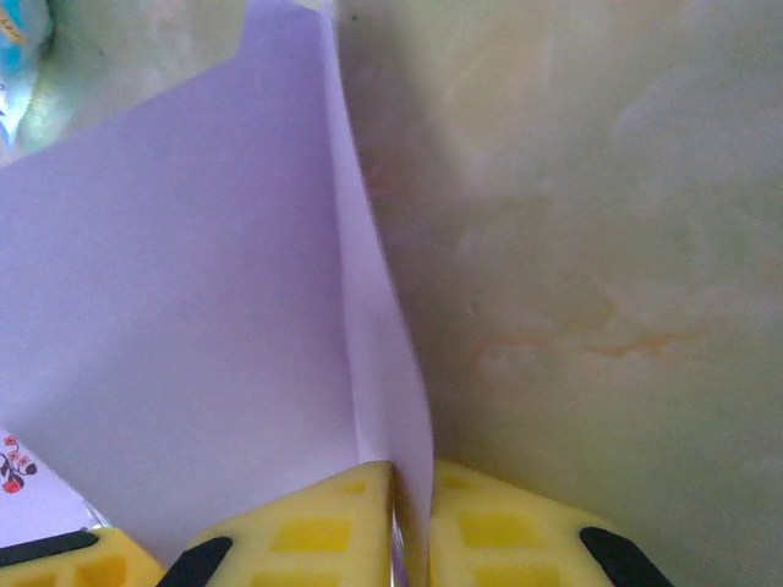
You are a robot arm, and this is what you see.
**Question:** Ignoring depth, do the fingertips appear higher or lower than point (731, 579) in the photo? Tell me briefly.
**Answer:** In the photo, the fingertips appear higher than point (731, 579).

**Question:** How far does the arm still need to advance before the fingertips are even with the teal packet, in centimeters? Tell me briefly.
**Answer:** The teal packet is 10 centimeters ahead.

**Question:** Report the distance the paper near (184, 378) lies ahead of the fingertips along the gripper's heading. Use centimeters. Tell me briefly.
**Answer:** 2 centimeters ahead.

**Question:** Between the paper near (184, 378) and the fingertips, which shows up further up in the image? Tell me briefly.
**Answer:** The paper near (184, 378) is further up in the image.

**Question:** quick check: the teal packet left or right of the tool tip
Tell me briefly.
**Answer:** Left, no doubt.

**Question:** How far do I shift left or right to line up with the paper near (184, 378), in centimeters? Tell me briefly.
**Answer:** Just about 5 centimeters left.

